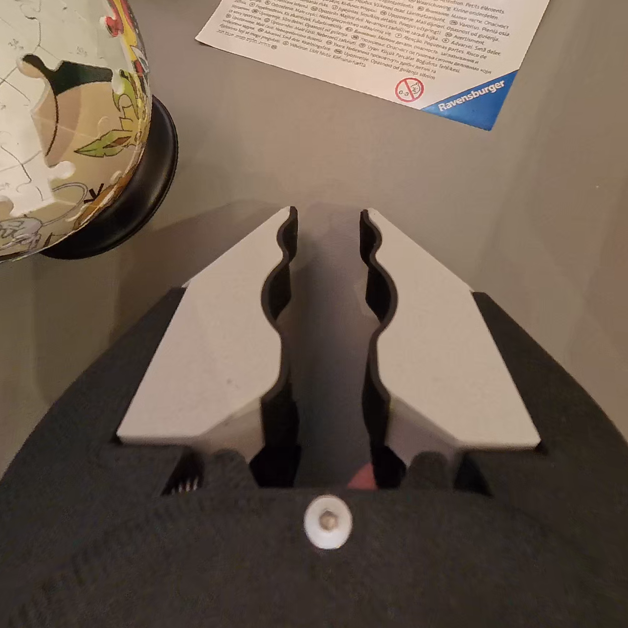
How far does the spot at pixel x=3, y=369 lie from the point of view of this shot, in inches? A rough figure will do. 7
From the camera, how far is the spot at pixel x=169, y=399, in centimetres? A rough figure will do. 7
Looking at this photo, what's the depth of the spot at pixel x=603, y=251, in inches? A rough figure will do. 5
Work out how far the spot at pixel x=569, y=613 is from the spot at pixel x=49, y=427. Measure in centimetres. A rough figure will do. 8
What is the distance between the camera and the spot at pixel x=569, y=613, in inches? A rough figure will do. 2
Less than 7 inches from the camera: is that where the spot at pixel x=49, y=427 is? yep
